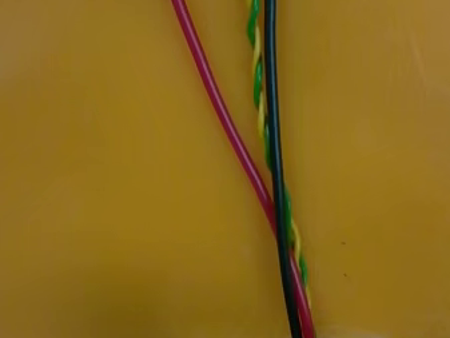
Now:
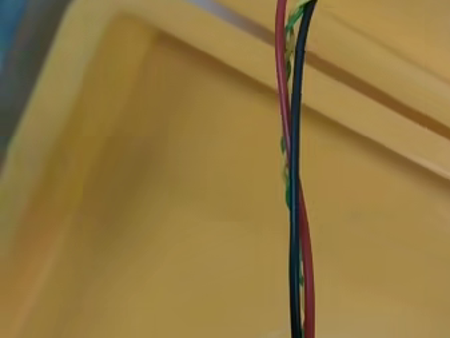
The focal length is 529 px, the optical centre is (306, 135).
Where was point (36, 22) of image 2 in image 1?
out of view
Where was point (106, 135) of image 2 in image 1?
out of view
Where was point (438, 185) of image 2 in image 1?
out of view
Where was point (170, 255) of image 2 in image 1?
out of view
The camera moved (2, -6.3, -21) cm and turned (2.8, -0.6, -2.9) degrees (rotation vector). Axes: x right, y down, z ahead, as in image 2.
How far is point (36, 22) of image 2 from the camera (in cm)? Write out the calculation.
In image 1: out of view, so can't triangulate
Depth by eye ≈ 27.2 cm
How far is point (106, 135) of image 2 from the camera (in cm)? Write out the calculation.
In image 1: out of view, so can't triangulate
Depth by eye ≈ 28.1 cm
